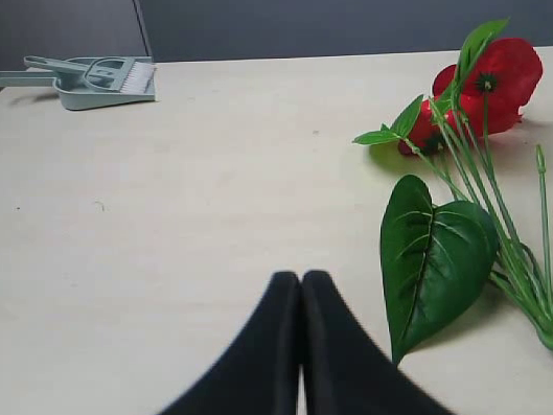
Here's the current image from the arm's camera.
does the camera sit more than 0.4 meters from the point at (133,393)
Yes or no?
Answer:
No.
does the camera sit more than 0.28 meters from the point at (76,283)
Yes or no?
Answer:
Yes.
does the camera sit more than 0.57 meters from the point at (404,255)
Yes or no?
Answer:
No.
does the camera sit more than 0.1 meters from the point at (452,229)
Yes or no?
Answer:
Yes.
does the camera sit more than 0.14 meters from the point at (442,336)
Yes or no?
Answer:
Yes.
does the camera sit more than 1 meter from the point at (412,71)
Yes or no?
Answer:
No.
